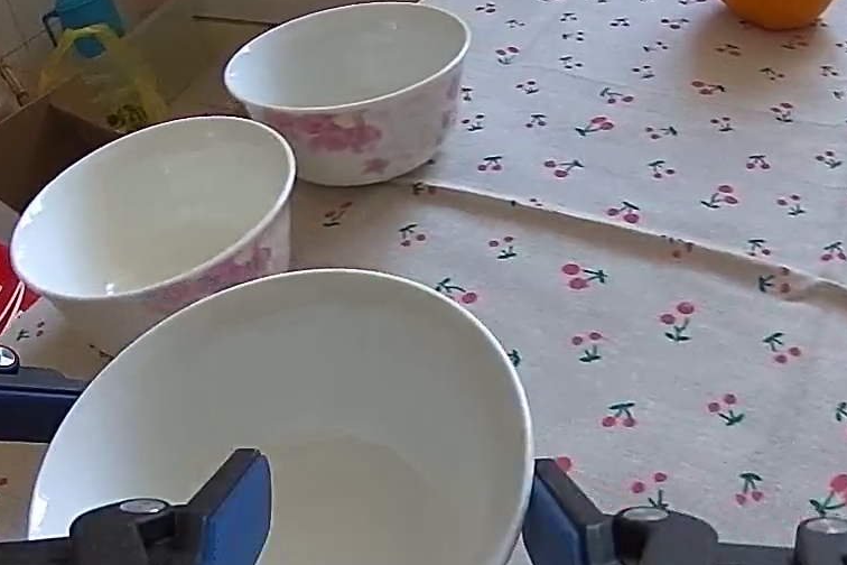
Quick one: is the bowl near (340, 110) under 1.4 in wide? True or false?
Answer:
false
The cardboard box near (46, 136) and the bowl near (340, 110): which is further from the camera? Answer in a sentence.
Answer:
The cardboard box is more distant.
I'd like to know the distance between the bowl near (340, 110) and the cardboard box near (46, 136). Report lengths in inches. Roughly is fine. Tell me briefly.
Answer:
Approximately 35 in.
